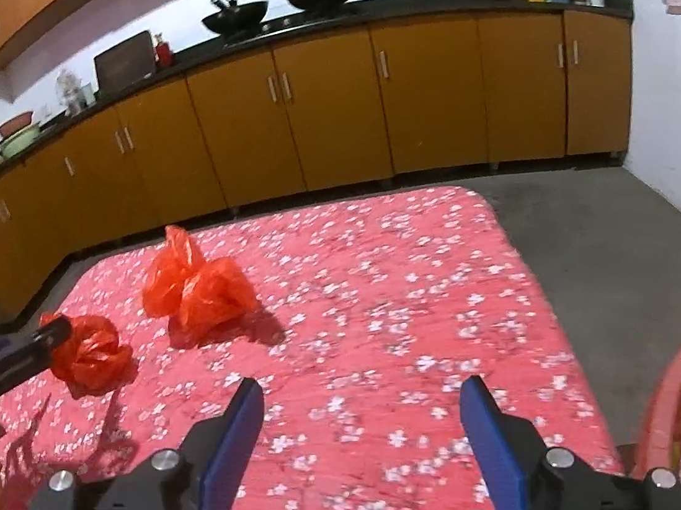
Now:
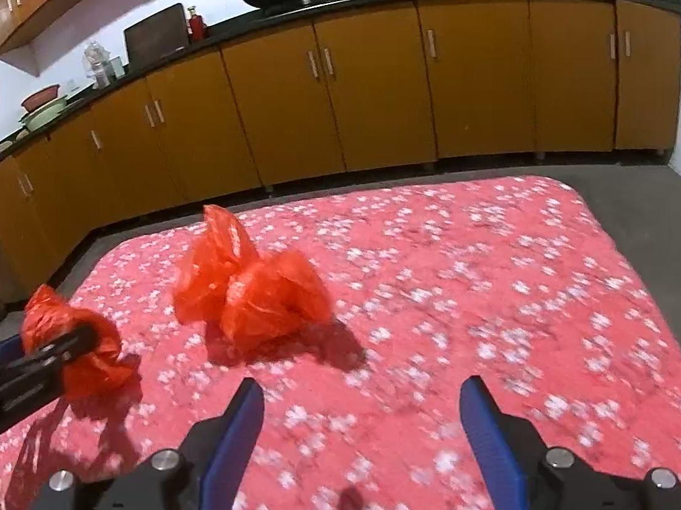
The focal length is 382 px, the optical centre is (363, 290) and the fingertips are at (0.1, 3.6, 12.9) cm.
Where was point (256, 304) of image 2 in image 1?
[203, 298]
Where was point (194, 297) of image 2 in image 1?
[158, 296]
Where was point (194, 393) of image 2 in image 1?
[159, 370]
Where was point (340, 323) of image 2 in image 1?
[268, 313]
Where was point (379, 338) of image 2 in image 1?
[296, 321]
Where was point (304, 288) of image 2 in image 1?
[232, 281]
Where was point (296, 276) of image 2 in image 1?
[227, 272]
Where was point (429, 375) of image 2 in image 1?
[329, 345]
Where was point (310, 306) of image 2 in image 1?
[239, 296]
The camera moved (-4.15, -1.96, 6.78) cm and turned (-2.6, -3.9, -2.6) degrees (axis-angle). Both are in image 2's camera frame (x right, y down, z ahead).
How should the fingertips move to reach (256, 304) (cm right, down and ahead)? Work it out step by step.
Match in image 1: (203, 298)
Lens distortion: small
Corrected for the turn = (203, 298) rotated by (2.6, 3.9, 2.6) degrees = (233, 274)
Parallax in y = 274 - 304 = -30 px
Pixels from centre = 274 - 290 = -16 px
Depth = (focal length · move down - pixels from centre · move ahead) / parallax = (382 · (-1.96) - (-16) · 6.78) / (-30) = (-748.72 - (-108.48)) / (-30) = -640.24 / (-30) = 21.3 cm
Right of the camera = (x - centre x) · depth / focal length = (256 - 363) · 21.3 / 382 = -6.0 cm
Down from the camera = (y - centre y) · depth / focal length = (304 - 290) · 21.3 / 382 = 0.8 cm
Offset = (right, down, depth) - fingertips = (-6.0, 0.8, 21.3) - (0.1, 3.6, 12.9) = (-6.1, -2.8, 8.4) cm
Between the fingers? no
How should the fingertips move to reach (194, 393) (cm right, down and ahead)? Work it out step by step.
Match in image 1: (159, 370)
Lens distortion: noticeable, but triangulation still works here
Corrected for the turn = (159, 370) rotated by (2.6, 3.9, 2.6) degrees = (190, 341)
Parallax in y = 341 - 393 = -52 px
Pixels from centre = 341 - 290 = 51 px
Depth = (focal length · move down - pixels from centre · move ahead) / parallax = (382 · (-1.96) - 51 · 6.78) / (-52) = (-748.72 - 345.78) / (-52) = -1094.5 / (-52) = 21.0 cm
Right of the camera ≈ -10.3 cm
Down from the camera ≈ 6.2 cm
Offset = (right, down, depth) - fingertips = (-10.3, 6.2, 21.0) - (0.1, 3.6, 12.9) = (-10.4, 2.6, 8.1) cm
Between the fingers? no
